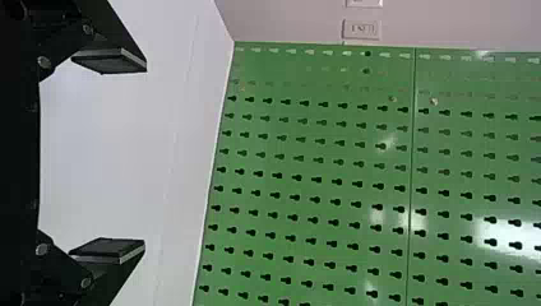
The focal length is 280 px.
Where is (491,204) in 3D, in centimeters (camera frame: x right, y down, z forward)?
(52.0, 11.7, 63.9)

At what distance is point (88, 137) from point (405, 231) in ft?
2.177

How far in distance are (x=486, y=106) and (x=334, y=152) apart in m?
0.395

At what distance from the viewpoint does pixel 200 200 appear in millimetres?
688

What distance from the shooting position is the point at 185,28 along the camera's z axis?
21.99 inches

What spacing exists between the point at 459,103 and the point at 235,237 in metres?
0.664

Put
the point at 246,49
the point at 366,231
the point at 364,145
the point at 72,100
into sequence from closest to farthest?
the point at 72,100 < the point at 366,231 < the point at 364,145 < the point at 246,49

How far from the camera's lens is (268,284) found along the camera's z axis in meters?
0.667

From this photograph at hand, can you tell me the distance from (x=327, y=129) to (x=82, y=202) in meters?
0.556

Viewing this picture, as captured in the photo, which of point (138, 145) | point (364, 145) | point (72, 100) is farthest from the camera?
point (364, 145)

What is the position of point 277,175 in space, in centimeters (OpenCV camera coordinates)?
(2.1, 5.4, 73.5)

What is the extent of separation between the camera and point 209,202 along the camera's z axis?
28.53 inches

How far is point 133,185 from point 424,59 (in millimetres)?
760

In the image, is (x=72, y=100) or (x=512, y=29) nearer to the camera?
(x=72, y=100)

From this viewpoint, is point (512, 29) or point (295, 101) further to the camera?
point (512, 29)

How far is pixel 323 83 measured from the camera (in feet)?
2.466

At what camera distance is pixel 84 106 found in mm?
347

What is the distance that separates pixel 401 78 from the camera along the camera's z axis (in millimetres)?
728

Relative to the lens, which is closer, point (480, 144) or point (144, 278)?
point (144, 278)

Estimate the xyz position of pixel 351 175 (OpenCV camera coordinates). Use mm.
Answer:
(206, 51, 692)

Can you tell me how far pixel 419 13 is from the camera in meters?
0.877

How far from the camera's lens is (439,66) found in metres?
0.721
